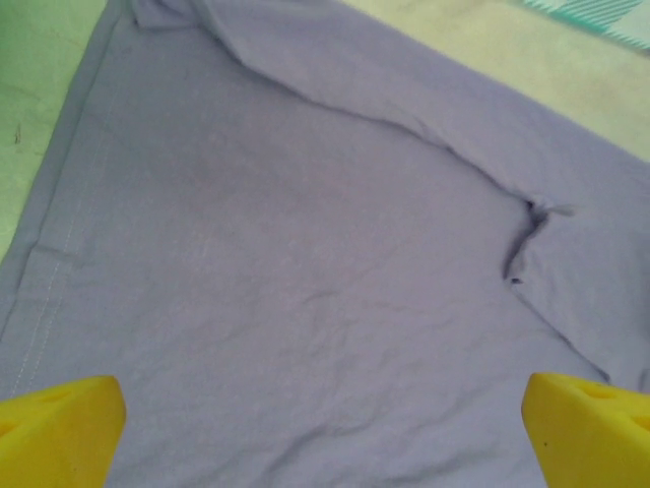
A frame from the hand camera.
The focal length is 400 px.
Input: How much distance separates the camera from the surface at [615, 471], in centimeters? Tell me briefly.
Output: Measured from the camera, the surface at [615, 471] is 6.7 cm away.
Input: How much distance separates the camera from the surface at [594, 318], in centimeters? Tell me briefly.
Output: Measured from the camera, the surface at [594, 318] is 37.7 cm away.
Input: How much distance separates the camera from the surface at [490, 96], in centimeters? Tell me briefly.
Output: Measured from the camera, the surface at [490, 96] is 39.8 cm away.
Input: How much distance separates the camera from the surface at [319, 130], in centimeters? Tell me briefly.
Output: Measured from the camera, the surface at [319, 130] is 32.2 cm away.
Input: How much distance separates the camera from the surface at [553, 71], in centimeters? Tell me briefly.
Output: Measured from the camera, the surface at [553, 71] is 44.4 cm away.
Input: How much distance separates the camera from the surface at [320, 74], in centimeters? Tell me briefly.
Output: Measured from the camera, the surface at [320, 74] is 33.4 cm away.
